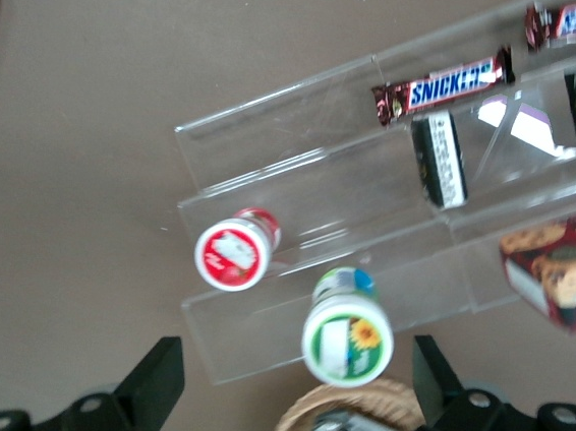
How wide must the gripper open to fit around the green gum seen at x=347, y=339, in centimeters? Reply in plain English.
A gripper closing on the green gum seen at x=347, y=339 needs an opening of about 5.4 centimeters.
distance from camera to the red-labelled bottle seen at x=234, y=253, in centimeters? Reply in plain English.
Measured from the camera, the red-labelled bottle seen at x=234, y=253 is 29.7 centimeters away.
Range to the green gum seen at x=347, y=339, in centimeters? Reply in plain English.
The distance from the camera to the green gum seen at x=347, y=339 is 23.8 centimeters.
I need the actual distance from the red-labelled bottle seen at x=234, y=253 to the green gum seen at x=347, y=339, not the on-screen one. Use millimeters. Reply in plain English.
The 3D distance between the red-labelled bottle seen at x=234, y=253 and the green gum seen at x=347, y=339 comes to 110 millimeters.
